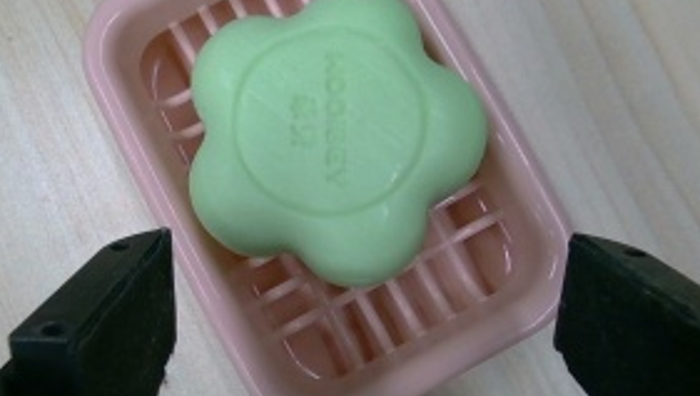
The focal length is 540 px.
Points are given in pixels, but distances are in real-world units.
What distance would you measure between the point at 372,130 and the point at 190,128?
4.9cm

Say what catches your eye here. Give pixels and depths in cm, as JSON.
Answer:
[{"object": "pink slatted soap dish", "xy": [148, 160], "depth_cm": 12.4}, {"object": "green flower-shaped soap", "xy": [335, 148], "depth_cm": 10.7}]

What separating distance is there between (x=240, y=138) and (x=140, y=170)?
0.107 ft

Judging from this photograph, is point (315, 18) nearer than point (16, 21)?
Yes

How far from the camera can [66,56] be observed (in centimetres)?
16.1

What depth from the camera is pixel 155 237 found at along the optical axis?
0.094 m

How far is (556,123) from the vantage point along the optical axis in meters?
0.162

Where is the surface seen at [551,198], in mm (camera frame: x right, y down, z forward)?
(46, 0, 129)

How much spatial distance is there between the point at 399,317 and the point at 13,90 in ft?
0.439

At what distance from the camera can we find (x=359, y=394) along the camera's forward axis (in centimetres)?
12.2

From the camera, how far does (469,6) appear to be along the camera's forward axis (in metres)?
0.165

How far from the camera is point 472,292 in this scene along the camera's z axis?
0.135 metres

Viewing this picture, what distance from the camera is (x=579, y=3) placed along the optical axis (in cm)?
16.5

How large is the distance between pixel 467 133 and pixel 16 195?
0.132 m

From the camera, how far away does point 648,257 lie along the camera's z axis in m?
0.086

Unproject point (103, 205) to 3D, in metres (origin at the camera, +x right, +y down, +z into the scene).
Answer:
(-0.074, 0.002, 0.156)

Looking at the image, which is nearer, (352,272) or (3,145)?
(352,272)

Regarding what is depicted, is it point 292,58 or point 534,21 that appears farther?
point 534,21
